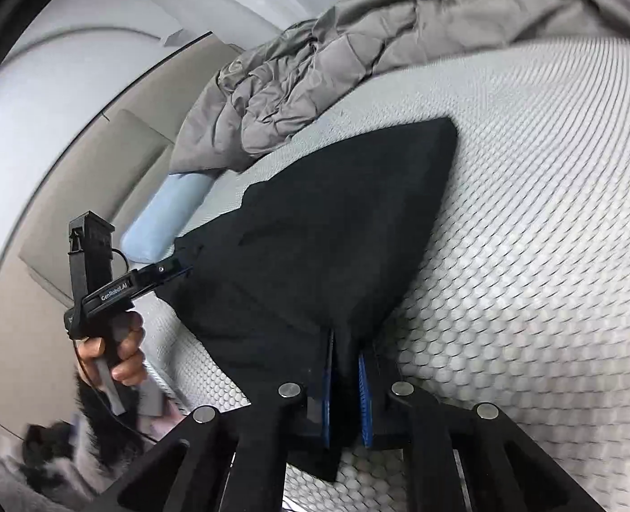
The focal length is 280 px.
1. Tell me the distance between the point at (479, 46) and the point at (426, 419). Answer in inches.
Roughly 22.5 in in a straight line.
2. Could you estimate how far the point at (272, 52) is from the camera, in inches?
About 30.2 in.
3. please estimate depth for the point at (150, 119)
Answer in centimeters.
Estimated at 121.5 cm.
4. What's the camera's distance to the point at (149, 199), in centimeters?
The depth is 121.1 cm.
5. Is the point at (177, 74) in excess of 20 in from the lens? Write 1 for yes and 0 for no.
1
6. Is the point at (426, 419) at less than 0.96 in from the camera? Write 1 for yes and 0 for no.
0
